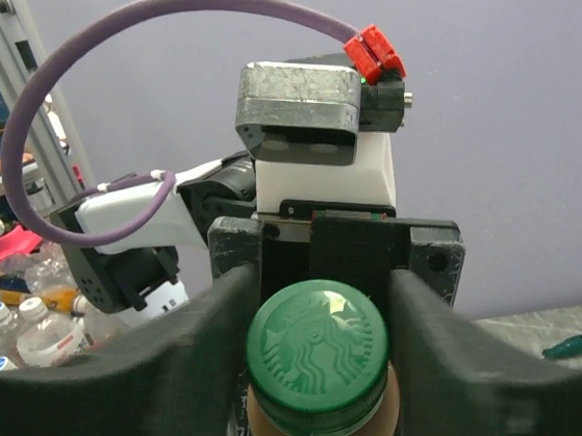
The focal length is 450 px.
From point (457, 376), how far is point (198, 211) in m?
0.28

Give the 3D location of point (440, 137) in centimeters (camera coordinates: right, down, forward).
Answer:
(23.3, -12.4, 68.0)

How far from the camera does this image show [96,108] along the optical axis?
0.69 metres

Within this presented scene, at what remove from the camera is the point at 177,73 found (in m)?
0.66

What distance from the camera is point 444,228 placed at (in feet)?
0.57

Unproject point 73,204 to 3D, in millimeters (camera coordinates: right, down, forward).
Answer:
(-204, -13, 449)

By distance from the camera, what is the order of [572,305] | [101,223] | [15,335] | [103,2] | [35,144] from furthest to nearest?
[572,305], [15,335], [35,144], [103,2], [101,223]

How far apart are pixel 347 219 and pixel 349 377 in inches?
3.21

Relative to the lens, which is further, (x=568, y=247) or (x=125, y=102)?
(x=568, y=247)

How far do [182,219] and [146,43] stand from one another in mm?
392

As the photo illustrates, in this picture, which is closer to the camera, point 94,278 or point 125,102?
point 94,278

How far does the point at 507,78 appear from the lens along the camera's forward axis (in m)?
0.64

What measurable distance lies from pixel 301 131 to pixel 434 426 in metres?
0.11

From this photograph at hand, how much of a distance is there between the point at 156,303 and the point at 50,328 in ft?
1.06

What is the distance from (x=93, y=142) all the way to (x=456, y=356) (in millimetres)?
726

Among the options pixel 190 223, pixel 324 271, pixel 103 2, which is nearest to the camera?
pixel 324 271

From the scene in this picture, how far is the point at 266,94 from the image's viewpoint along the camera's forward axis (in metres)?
0.15

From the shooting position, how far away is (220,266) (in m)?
0.18

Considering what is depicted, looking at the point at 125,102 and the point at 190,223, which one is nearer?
the point at 190,223

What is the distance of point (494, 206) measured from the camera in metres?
0.73

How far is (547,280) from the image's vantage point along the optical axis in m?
0.79

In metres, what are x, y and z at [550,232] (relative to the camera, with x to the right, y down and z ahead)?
(0.455, 0.026, 0.748)

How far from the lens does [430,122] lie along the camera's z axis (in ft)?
2.20
